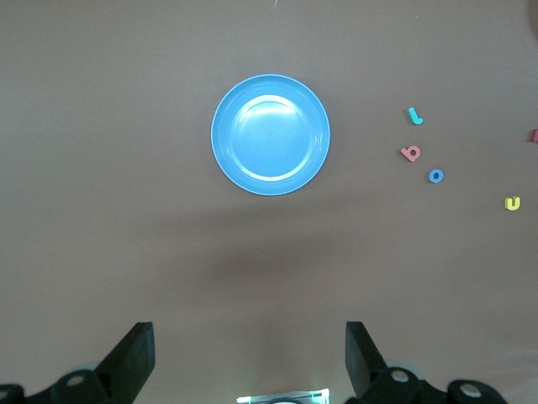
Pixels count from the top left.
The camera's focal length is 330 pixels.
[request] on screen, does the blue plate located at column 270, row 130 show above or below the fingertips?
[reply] above
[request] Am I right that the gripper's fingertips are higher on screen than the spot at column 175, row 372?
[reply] yes
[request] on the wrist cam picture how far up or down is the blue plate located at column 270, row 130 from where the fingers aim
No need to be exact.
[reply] 16 cm up
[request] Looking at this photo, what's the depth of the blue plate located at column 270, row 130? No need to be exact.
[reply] 56 cm
